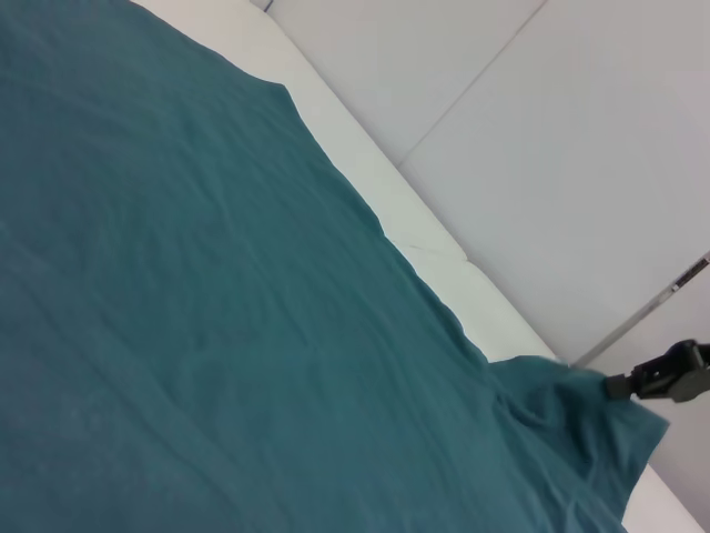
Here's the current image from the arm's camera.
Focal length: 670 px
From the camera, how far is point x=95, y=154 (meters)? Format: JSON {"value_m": 0.407}
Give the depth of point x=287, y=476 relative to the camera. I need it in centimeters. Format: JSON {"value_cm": 31.5}
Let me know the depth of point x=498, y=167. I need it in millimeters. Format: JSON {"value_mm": 867}
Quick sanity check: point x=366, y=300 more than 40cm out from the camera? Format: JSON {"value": true}
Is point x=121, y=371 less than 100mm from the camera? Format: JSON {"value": false}
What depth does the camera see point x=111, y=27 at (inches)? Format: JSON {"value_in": 22.6}
